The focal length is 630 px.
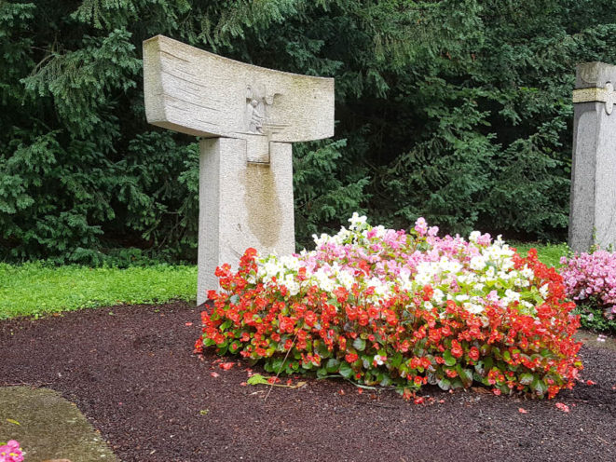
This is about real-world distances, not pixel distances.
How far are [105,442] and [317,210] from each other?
648cm

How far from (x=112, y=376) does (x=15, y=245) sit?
575 cm

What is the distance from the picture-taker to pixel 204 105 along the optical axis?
191 inches

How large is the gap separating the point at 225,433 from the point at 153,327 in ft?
6.93

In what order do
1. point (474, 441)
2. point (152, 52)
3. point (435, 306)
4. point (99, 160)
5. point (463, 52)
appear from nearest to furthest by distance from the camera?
1. point (474, 441)
2. point (435, 306)
3. point (152, 52)
4. point (99, 160)
5. point (463, 52)

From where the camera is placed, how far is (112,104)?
27.6ft

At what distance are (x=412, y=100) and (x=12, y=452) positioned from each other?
32.2ft

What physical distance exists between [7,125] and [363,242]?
5947 millimetres

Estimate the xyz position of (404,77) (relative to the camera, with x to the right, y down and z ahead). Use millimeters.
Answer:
(1653, -2612, 10637)

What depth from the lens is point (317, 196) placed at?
9375mm

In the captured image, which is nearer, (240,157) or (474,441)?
(474,441)

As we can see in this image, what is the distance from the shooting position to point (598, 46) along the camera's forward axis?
11.5 m

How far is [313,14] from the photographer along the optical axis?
32.0 ft

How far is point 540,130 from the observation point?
10.9 meters

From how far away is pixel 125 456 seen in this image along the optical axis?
101 inches

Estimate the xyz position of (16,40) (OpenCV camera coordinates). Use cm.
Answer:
(-359, -234, 782)

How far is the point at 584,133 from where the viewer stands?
6132mm

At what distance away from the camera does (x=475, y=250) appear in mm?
3936

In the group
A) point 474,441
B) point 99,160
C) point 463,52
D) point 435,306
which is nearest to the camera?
point 474,441

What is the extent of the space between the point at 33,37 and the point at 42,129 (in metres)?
1.15

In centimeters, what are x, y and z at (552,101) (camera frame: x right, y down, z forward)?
(438, -232, 1113)

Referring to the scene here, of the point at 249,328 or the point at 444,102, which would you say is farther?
the point at 444,102
